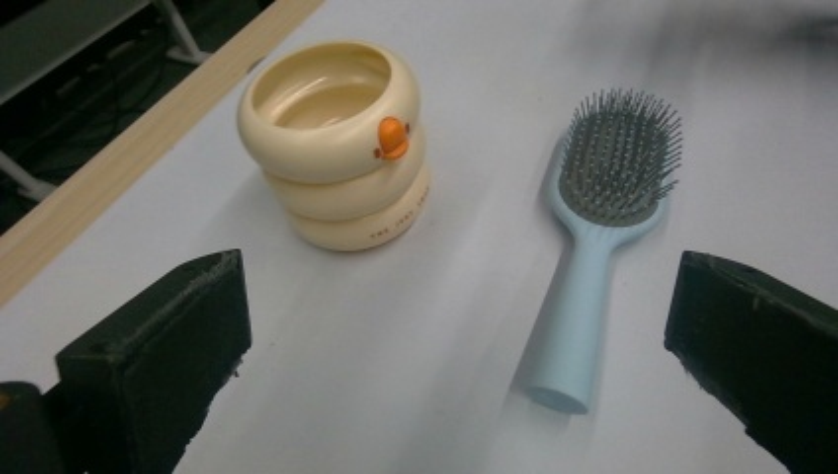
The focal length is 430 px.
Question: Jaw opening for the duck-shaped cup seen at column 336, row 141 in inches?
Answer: 3.8 inches.

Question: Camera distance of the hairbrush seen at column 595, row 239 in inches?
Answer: 9.8 inches.

